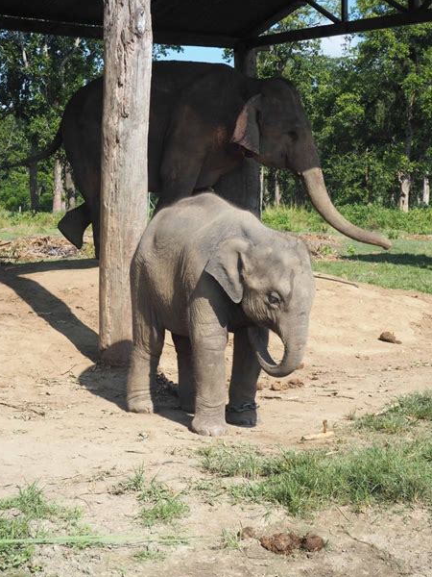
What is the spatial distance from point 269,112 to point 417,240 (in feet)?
43.1

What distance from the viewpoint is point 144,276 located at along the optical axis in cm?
674

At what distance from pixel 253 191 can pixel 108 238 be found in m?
4.58

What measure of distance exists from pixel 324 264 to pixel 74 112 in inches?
217

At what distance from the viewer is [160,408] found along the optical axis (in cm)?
721

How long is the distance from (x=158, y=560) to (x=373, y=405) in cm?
359

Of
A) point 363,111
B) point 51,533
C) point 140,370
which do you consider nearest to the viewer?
point 51,533

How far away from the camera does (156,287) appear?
6609mm

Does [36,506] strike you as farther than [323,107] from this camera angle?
No

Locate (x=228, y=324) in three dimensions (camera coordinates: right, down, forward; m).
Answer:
(0.09, 0.26, 6.34)

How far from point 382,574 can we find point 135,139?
4.82 metres

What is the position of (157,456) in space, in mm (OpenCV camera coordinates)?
(-370, 1066, 5617)

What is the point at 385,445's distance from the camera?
5894 mm

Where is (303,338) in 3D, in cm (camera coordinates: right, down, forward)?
(58, 34, 588)

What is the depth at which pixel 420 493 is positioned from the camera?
15.9 feet

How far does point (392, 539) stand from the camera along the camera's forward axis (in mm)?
4434

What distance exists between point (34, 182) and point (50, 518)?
3154 cm

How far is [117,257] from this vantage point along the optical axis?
7.90 meters

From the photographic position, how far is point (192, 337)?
6.23 metres

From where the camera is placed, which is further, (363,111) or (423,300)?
(363,111)

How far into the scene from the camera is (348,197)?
158ft

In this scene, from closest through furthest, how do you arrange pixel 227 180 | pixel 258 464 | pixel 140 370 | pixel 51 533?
pixel 51 533, pixel 258 464, pixel 140 370, pixel 227 180

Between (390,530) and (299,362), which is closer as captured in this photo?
(390,530)
